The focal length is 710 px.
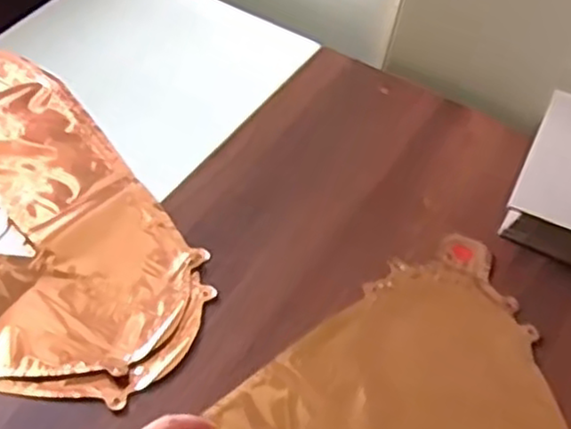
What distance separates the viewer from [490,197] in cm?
66.3

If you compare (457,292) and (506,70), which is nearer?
(457,292)

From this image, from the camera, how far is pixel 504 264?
0.61 meters

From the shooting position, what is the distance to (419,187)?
0.67m

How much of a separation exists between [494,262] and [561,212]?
0.211 ft

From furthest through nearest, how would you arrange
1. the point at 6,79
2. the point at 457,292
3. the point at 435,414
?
1. the point at 6,79
2. the point at 457,292
3. the point at 435,414

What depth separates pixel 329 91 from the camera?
2.398 ft

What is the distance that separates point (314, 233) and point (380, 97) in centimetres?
19.1

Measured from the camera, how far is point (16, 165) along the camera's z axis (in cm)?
61.8

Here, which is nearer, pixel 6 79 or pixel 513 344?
pixel 513 344

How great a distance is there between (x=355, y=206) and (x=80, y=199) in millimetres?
242

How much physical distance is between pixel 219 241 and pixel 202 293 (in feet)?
0.18

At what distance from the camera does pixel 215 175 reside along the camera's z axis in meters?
0.64

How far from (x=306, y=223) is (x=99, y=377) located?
227 mm

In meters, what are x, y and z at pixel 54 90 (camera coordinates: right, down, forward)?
(-0.228, -0.123, 0.681)

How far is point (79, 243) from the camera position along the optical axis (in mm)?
568

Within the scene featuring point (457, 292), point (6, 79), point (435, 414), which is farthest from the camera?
point (6, 79)

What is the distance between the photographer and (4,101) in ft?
2.16

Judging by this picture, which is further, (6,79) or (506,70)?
(506,70)

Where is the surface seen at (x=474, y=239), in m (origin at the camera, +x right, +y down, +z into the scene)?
(0.157, 0.023, 0.626)

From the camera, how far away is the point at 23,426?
0.46 meters

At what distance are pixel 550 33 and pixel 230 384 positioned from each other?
614 mm

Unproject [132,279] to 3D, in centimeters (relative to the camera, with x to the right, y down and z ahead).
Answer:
(-12.2, 5.2, 54.9)
